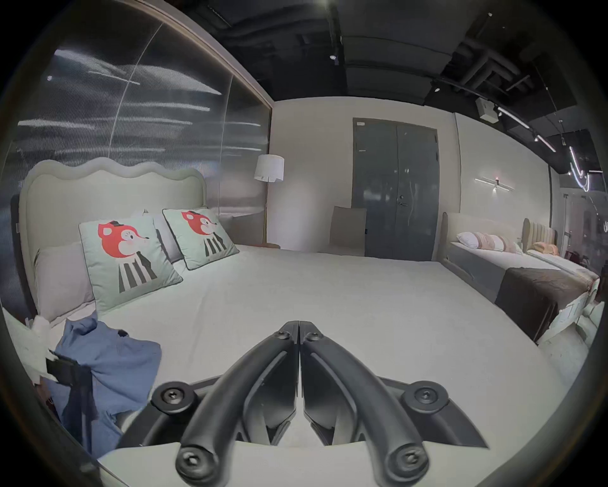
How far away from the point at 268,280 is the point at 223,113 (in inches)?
76.67

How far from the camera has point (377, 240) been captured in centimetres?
268.3

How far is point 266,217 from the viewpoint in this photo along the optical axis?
116.96 inches

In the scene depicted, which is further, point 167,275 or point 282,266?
point 282,266

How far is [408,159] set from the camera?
231.0 cm

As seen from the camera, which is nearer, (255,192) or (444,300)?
(444,300)

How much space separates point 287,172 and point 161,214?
2203 millimetres

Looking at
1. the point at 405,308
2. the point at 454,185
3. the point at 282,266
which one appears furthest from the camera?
the point at 454,185

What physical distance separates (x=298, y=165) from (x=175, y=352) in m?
2.849

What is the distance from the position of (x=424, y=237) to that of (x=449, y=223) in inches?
18.55

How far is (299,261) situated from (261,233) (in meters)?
1.829

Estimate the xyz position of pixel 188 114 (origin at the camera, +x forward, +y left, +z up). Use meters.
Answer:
(1.100, 1.020, 1.143)

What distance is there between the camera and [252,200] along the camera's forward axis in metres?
2.451

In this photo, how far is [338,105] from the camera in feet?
7.755

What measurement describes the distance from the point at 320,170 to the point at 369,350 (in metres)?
2.682

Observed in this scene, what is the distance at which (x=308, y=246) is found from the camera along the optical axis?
289.0 centimetres

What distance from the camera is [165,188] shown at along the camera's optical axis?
1018 mm

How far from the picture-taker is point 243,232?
2.292 m

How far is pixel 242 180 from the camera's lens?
215.1 centimetres

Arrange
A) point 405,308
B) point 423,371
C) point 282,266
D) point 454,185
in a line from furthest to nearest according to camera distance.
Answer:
1. point 454,185
2. point 282,266
3. point 405,308
4. point 423,371

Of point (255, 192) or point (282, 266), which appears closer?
point (282, 266)

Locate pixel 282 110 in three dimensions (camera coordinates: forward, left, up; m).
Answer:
(2.583, 0.377, 2.346)

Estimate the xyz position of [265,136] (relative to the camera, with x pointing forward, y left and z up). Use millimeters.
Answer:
(2595, 637, 1776)
